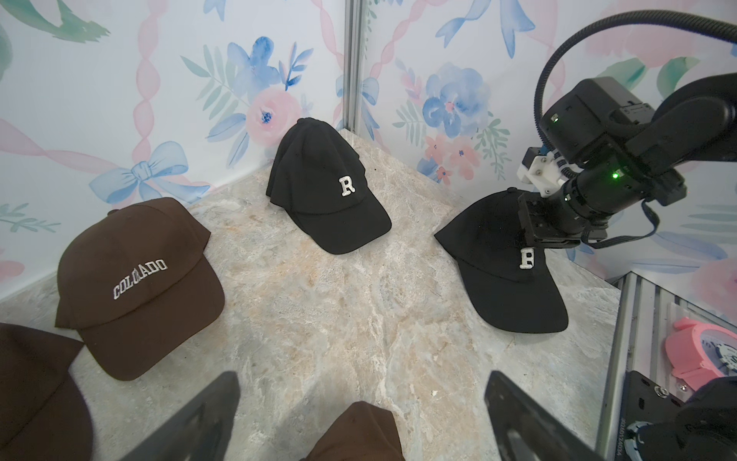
- After turning the image a quarter turn counterclockwise, would the brown cap at (x=142, y=295) sit below or above the black cap at (x=318, y=186)?
A) above
B) below
- B
- Should I tell a person facing the camera to turn to their right from the black cap at (x=318, y=186) to find the brown cap at (x=142, y=295)?
A) yes
B) no
- A
- Pulling a blind down over this picture from the top, which disappears first: the brown cap at (x=142, y=295) or the black cap at (x=318, y=186)?
A) the black cap
B) the brown cap
- A
